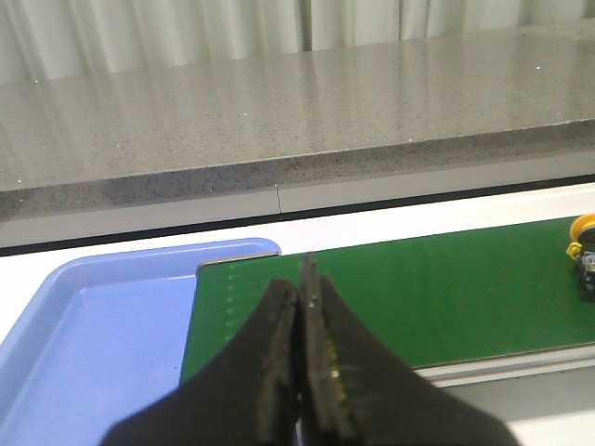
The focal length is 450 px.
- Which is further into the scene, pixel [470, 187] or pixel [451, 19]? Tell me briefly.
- pixel [451, 19]
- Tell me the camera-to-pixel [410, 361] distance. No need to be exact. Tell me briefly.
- Roughly 0.32 metres from the viewpoint.
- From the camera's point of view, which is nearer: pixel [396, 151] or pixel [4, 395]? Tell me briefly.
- Pixel [4, 395] is closest.
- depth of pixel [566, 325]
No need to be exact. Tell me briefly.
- Maybe 0.33 metres.
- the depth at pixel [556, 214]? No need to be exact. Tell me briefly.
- Pixel [556, 214] sits about 0.58 metres away.
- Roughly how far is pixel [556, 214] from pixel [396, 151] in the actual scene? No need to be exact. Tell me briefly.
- Around 0.21 metres.
